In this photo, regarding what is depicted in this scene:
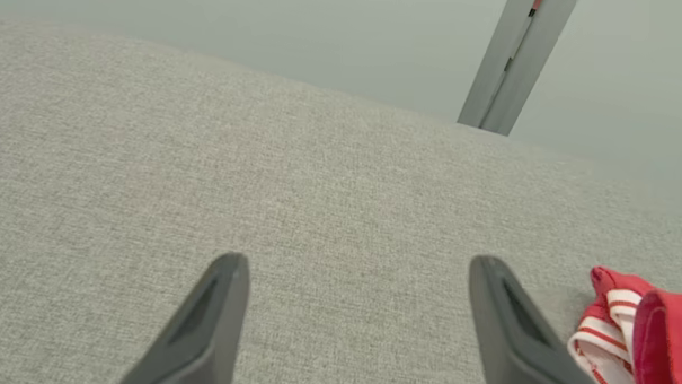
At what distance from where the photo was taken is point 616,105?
717mm

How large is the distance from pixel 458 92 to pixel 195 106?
0.455 m

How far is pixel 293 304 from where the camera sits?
0.215 meters

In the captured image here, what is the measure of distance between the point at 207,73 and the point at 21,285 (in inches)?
8.71

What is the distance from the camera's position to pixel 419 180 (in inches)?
12.52

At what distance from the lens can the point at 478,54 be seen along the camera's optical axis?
68.5 centimetres

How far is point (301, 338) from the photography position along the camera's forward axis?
0.203 metres

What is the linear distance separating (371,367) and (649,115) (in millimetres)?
676

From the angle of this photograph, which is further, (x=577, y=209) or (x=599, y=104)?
(x=599, y=104)

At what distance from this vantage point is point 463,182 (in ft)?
1.083

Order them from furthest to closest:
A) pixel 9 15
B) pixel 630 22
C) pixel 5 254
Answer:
pixel 630 22 > pixel 9 15 > pixel 5 254

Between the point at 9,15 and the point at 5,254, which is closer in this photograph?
the point at 5,254

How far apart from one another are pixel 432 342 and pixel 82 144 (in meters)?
0.189

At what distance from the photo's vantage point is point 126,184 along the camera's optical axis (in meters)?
0.251

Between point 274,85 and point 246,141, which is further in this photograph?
point 274,85

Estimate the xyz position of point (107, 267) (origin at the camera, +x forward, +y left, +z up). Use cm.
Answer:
(20.8, 8.8, -2.9)

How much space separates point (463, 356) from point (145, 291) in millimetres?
126

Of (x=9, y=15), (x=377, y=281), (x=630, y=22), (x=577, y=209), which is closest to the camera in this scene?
(x=377, y=281)

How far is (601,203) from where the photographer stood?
0.353 meters

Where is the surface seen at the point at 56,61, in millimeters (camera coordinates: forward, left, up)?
(338, 171, 79)

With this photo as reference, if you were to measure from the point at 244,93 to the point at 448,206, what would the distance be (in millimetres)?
155

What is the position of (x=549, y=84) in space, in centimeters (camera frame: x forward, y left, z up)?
(70.3, -26.5, 13.5)

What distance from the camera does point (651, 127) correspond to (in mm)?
731
